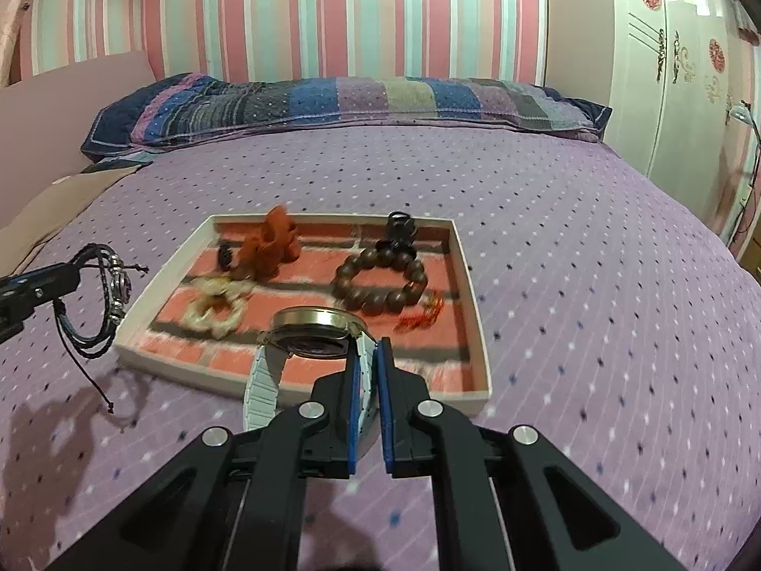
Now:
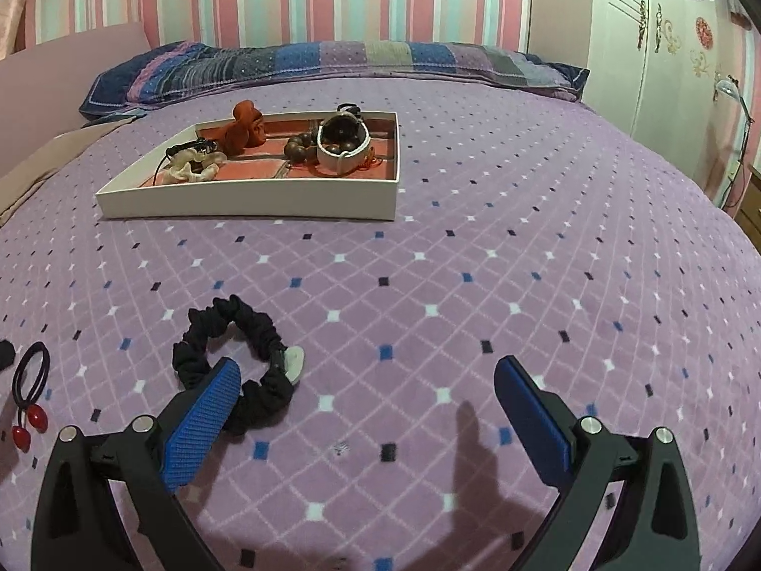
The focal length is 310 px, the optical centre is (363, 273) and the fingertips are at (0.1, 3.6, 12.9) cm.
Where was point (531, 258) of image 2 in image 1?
[598, 444]
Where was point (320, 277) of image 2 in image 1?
[417, 512]
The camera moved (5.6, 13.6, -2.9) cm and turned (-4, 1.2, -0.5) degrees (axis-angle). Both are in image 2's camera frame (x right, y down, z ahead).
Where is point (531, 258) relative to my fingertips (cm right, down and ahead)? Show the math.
In image 1: (598, 444)
Lens distortion: too large to triangulate
Estimated depth: about 20.7 cm
Right of the camera: about 12.6 cm
Down from the camera: about -1.1 cm
From the fingertips = (right, down, depth) - fingertips = (12.6, -1.1, 20.7) - (0.1, 3.6, 12.9) = (12.5, -4.7, 7.8) cm
Between the fingers? no
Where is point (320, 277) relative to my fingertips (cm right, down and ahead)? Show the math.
In image 1: (417, 512)
Lens distortion: too large to triangulate
Estimated depth: about 19.2 cm
Right of the camera = (x - centre x) * depth / focal length = (320 - 363) * 19.2 / 310 = -2.7 cm
Down from the camera = (y - centre y) * depth / focal length = (277 - 273) * 19.2 / 310 = 0.2 cm
From the fingertips = (right, down, depth) - fingertips = (-2.7, 0.2, 19.2) - (0.1, 3.6, 12.9) = (-2.8, -3.4, 6.3) cm
Between the fingers? no
